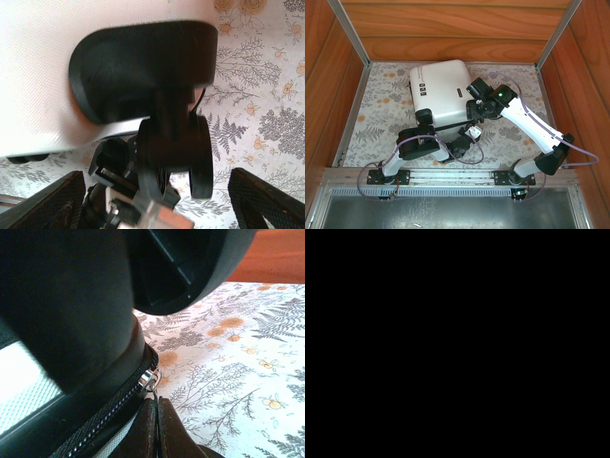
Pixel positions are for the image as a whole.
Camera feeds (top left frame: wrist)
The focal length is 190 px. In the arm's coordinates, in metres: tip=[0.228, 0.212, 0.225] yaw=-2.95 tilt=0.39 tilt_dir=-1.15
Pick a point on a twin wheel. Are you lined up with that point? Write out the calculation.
Twin wheel: pixel (199, 157)
Where the gripper would land: (158, 170)
Error right in the image ≈ 0.022 m
Error up in the image ≈ 0.010 m
Image right, in the arm's axes = (cos(yaw), sin(yaw)) = (cos(-2.95), sin(-2.95)) = (-0.982, -0.190)
Image up, in the arm's axes = (-sin(yaw), cos(yaw)) = (0.190, -0.982)
Move = error right × image right + error up × image up = 0.022 × (-0.982, -0.190) + 0.010 × (0.190, -0.982) = (-0.020, -0.014) m
New position = tip + move = (0.228, 0.212) + (-0.020, -0.014) = (0.208, 0.198) m
Length of the move = √((-0.020)² + (-0.014)²) = 0.024 m
Lined up (within 0.02 m)? 0.024 ≥ 0.02, so no
